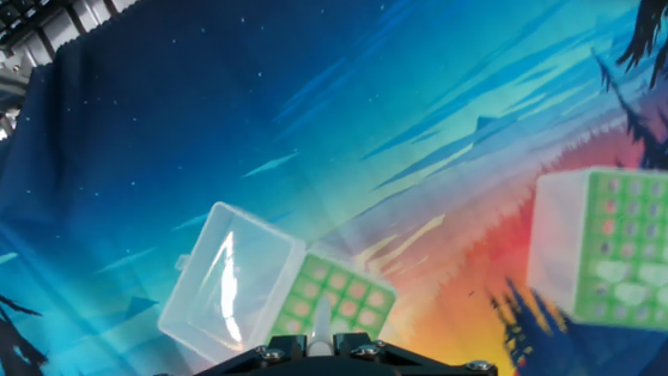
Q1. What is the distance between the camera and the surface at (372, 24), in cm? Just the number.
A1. 58.1

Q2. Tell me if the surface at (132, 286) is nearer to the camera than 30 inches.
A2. Yes

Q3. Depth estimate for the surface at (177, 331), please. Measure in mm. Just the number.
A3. 512

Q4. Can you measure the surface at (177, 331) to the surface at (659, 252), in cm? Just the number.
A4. 42.8

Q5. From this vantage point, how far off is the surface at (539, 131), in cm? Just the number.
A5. 58.2

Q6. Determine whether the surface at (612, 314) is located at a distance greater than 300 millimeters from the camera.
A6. Yes

